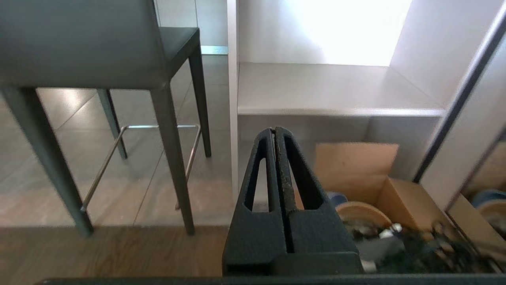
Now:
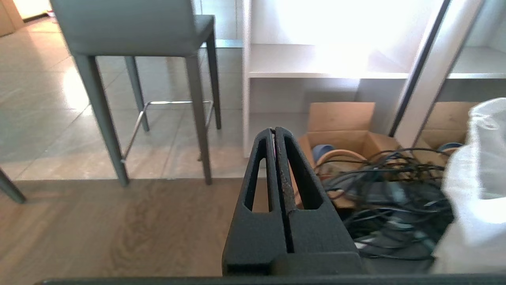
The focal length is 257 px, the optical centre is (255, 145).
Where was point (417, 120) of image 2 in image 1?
[455, 171]
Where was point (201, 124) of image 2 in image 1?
[176, 171]
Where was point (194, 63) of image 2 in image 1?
[163, 98]
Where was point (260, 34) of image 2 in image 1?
[253, 50]
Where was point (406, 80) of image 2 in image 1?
[440, 118]
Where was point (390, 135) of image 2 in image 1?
[415, 181]
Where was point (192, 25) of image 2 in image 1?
[159, 50]
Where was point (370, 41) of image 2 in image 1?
[389, 61]
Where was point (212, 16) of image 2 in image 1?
[197, 29]
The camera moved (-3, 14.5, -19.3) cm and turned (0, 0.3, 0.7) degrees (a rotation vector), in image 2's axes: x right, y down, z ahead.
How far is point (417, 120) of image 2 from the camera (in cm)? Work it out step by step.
Match in image 1: (455, 171)
Lens distortion: small
With the camera's turn undone = (455, 171) rotated by (0, -0.3, -0.7) degrees = (453, 168)
Disparity in y = 168 - 120 = 48 px
Pixels from centre = 168 - 145 = 23 px
Depth = (focal length * move down - pixels from centre * move ahead) / disparity = (257 * 14.5 - 23 * (-19.3)) / 48 = (3726.5 - (-443.9)) / 48 = 4170.4 / 48 = 86.9 cm
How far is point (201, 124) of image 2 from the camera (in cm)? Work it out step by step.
Match in image 1: (176, 171)
Lens distortion: small
With the camera's turn undone = (176, 171) rotated by (0, -0.3, -0.7) degrees = (175, 172)
Disparity in y = 172 - 124 = 48 px
Pixels from centre = 172 - 145 = 27 px
Depth = (focal length * move down - pixels from centre * move ahead) / disparity = (257 * 14.5 - 27 * (-19.3)) / 48 = (3726.5 - (-521.1)) / 48 = 4247.6 / 48 = 88.5 cm
